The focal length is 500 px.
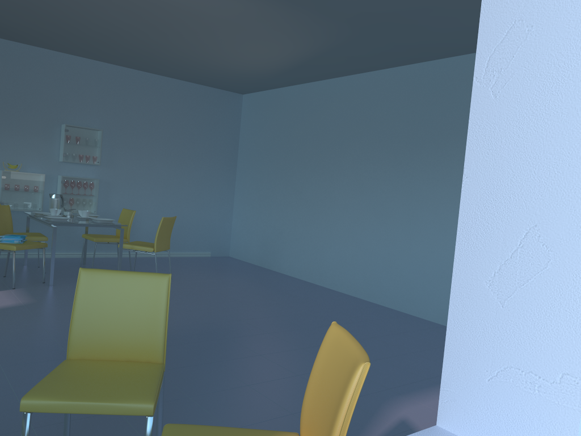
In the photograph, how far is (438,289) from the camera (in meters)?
4.59

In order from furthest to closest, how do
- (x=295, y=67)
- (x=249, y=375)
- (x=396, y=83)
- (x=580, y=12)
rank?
(x=295, y=67)
(x=396, y=83)
(x=249, y=375)
(x=580, y=12)

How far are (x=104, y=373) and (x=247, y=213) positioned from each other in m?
5.72

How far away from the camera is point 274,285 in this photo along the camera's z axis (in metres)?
5.70

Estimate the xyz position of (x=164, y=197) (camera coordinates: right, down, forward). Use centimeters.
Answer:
(-177, -28, 707)

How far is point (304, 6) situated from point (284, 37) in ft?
2.71

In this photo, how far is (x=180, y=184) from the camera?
7.20 meters

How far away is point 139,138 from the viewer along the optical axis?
677 cm

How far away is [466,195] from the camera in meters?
0.76

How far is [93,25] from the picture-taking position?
192 inches

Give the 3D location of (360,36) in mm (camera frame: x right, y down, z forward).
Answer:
(619, -1614, 4479)

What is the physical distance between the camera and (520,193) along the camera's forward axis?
695 millimetres

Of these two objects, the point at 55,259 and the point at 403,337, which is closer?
the point at 403,337

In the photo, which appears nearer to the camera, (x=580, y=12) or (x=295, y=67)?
(x=580, y=12)

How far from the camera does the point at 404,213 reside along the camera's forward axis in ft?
16.3

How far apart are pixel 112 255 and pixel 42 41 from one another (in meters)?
2.72

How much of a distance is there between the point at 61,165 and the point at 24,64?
48.0 inches

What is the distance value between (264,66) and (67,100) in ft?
8.12

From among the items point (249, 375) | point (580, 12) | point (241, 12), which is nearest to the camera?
point (580, 12)

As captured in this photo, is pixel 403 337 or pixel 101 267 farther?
pixel 101 267

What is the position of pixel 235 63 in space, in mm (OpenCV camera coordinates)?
(-635, -1792, 5831)

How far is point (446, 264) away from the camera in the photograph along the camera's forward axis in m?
4.53

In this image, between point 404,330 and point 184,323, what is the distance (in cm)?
182
